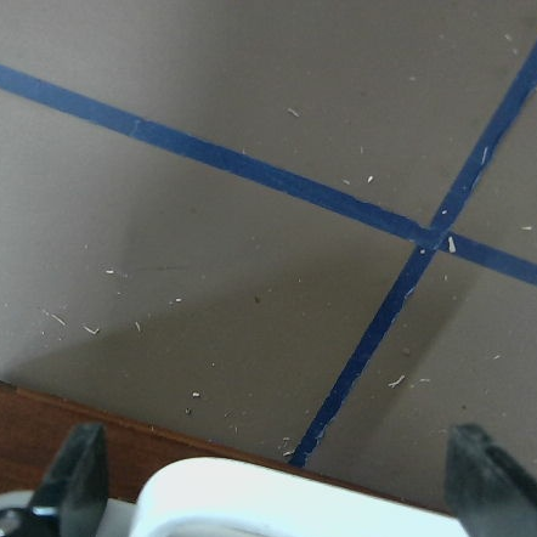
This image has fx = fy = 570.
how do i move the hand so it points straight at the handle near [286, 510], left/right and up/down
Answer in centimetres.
Right: 0.6 cm; down: 4.5 cm.
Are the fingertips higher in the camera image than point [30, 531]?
Yes.
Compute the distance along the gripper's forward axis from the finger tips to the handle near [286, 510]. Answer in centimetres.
3.0 cm.
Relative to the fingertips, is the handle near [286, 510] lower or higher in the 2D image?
Lower.
